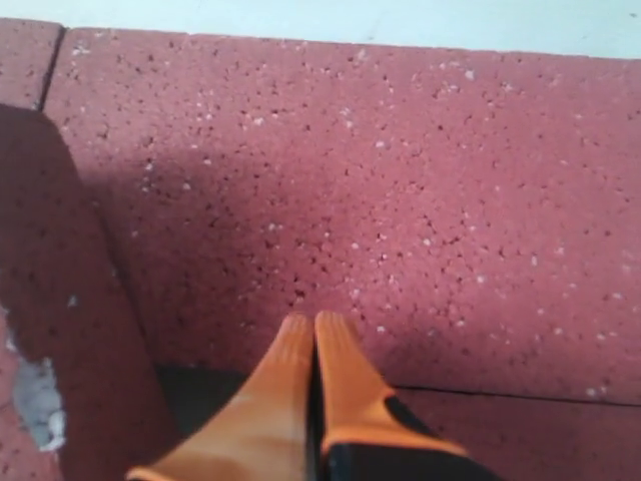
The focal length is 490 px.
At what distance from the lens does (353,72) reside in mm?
176

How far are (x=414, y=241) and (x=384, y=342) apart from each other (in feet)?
0.109

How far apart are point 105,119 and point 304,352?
12.0 cm

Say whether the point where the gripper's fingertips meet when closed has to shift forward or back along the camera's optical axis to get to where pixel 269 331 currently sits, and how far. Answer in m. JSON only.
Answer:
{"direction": "forward", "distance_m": 0.030}

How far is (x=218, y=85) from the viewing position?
17.5cm

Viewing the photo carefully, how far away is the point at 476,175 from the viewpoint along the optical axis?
0.164 metres

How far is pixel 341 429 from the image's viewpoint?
2.80 inches

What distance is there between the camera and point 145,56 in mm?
179

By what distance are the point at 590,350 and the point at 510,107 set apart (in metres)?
0.082

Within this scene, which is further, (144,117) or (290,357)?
(144,117)

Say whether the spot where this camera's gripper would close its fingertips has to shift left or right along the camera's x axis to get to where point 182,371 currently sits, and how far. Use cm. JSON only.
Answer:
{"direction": "left", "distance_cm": 4.0}

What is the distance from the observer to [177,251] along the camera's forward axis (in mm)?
158

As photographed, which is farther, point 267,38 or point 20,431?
point 267,38

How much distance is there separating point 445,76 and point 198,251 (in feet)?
0.342

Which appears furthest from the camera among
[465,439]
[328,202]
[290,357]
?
[328,202]

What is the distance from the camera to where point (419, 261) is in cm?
15.6

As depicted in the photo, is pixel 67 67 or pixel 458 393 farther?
pixel 67 67

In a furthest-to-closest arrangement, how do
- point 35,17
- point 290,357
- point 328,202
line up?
1. point 35,17
2. point 328,202
3. point 290,357

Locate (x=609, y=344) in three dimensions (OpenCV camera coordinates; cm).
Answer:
(8.6, 3.7, 14.8)

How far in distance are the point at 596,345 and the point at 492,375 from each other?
0.108 feet

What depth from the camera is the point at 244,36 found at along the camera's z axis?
0.181 meters

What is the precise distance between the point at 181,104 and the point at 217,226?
0.047 metres

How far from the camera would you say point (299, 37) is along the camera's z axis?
187mm

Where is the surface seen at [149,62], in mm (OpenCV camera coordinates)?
(-61, -56, 178)

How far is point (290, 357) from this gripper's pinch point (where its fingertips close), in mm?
28

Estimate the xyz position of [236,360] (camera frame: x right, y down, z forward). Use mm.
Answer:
(-24, 42, 147)

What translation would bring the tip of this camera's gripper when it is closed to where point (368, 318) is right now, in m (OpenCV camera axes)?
(0.016, -0.002, 0.031)
